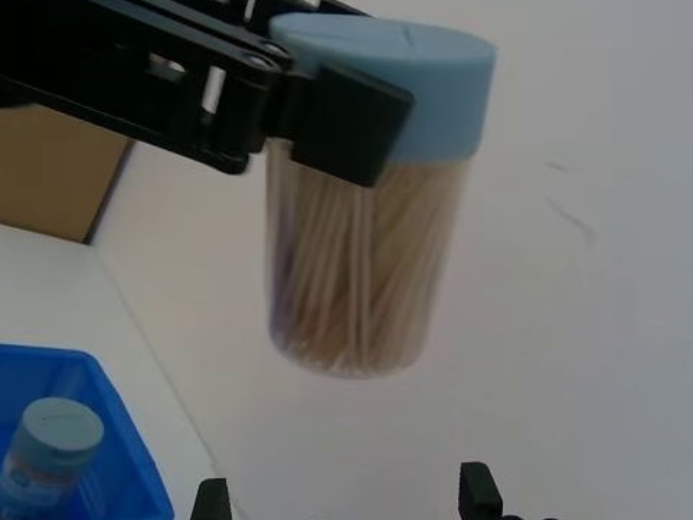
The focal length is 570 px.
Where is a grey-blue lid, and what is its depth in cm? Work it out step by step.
Location: (61, 432)
Edge pixels: (20, 420), (94, 450)
Size in the image = √((94 - 20)² + (450 - 420)²) = 80 px
Real size ≈ 4.7 cm
Depth = focal length · real size / size in the image = 570 · 4.7 / 80 = 33.5 cm
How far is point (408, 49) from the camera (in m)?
0.128
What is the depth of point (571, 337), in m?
0.335
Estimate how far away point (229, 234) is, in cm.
59.0
